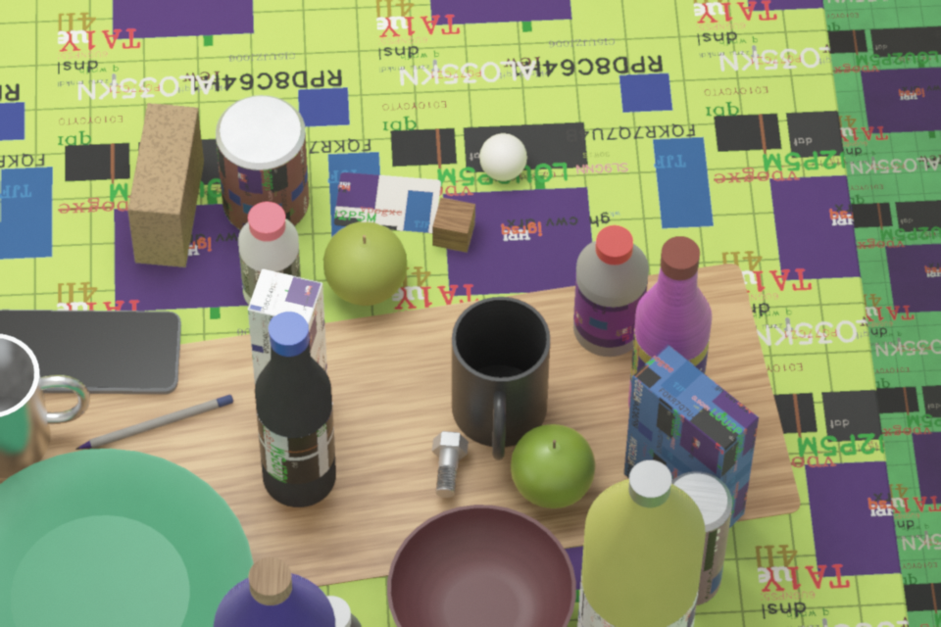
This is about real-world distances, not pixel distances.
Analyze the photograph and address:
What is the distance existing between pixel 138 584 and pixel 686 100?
0.653m

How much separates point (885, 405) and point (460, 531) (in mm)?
1227

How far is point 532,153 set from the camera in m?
3.035

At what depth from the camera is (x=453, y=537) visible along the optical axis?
9.248 feet

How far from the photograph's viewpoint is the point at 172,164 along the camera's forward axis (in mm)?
2927

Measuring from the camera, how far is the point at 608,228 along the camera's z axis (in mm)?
2835

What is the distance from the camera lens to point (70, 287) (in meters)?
2.962

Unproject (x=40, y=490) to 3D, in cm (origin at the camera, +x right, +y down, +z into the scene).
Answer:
(-34.5, 14.2, 284.3)

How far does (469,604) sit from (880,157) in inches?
57.55

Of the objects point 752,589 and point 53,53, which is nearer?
point 752,589

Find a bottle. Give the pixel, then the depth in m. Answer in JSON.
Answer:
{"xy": [642, 554], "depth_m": 2.548}

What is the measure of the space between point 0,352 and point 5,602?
0.202 m

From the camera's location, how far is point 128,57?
121.45 inches

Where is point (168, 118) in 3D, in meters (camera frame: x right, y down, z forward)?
(-0.252, -0.163, 2.951)

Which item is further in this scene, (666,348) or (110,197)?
(110,197)

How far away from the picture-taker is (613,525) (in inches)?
100.44

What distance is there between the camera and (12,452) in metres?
2.834
